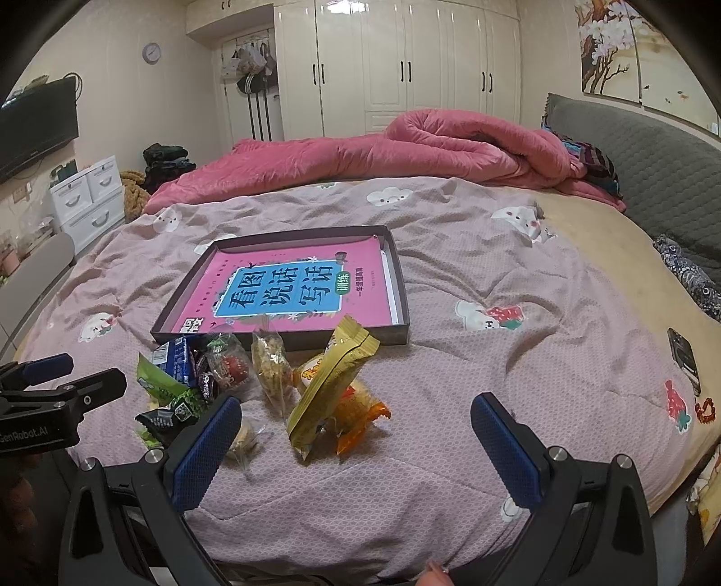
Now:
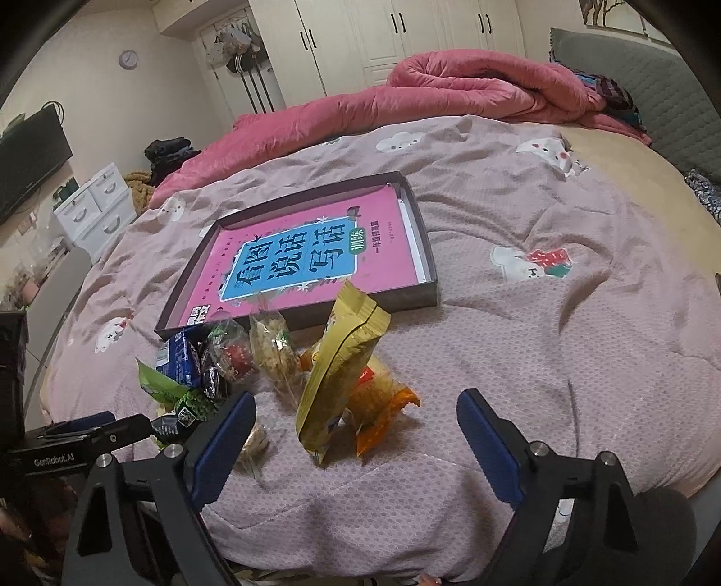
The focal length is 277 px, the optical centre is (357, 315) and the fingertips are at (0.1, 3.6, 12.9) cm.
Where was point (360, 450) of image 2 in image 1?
[340, 449]
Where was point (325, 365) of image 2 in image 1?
[325, 374]
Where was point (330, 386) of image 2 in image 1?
[326, 392]
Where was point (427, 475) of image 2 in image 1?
[393, 474]
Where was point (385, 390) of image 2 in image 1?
[364, 403]
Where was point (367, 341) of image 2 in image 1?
[361, 358]
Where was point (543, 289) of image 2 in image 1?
[496, 338]
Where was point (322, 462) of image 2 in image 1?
[305, 460]
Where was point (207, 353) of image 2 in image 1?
[204, 360]
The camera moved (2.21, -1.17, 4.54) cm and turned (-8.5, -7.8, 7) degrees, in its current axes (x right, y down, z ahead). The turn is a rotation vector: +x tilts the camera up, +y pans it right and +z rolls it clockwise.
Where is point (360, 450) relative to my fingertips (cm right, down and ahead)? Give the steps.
In image 1: (340, 449)
Lens distortion: small
Without the rotation = (340, 449) rotated by (8.5, 7.8, -7) degrees = (391, 401)
Disparity in y = 401 - 450 = -49 px
Pixels from centre = 401 - 315 = 86 px
Depth = (focal length * move down - pixels from centre * move ahead) / disparity = (277 * (-1.17) - 86 * 4.54) / (-49) = (-324.09 - 390.44) / (-49) = -714.53 / (-49) = 14.6 cm
Right of the camera ~ 0.2 cm
Down from the camera ~ 7.7 cm
From the fingertips = (right, down, depth) - fingertips = (0.2, 7.7, 14.6) - (0.1, 3.6, 12.9) = (0.1, 4.1, 1.7) cm
If I closed now, would that point be between the fingertips? no
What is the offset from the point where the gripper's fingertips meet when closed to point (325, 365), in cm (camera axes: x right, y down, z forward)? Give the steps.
In image 1: (325, 374)
Lens distortion: small
Without the rotation = (325, 374) rotated by (8.5, 7.8, -7) degrees = (368, 333)
Disparity in x = 368 - 325 = 43 px
Pixels from centre = 368 - 357 = 11 px
Depth = (focal length * move right - pixels from centre * move ahead) / disparity = (277 * 2.21 - 11 * 4.54) / 43 = (612.17 - 49.94) / 43 = 562.23 / 43 = 13.1 cm
Right of the camera = (x - centre x) * depth / focal length = (325 - 357) * 13.1 / 277 = -1.5 cm
Down from the camera = (y - centre y) * depth / focal length = (365 - 315) * 13.1 / 277 = 2.4 cm
From the fingertips = (right, down, depth) - fingertips = (-1.5, 2.4, 13.1) - (0.1, 3.6, 12.9) = (-1.6, -1.2, 0.2) cm
If I closed now, would that point be between the fingertips? maybe
